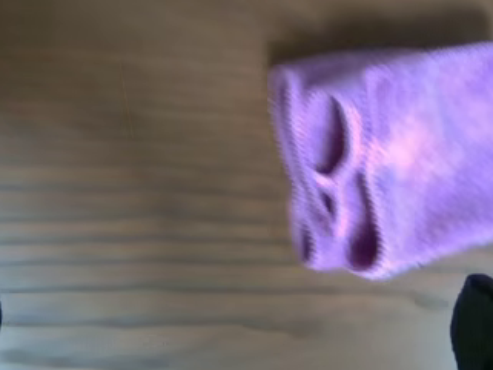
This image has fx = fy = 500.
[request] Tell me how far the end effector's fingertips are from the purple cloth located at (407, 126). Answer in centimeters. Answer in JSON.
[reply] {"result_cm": 16.1}
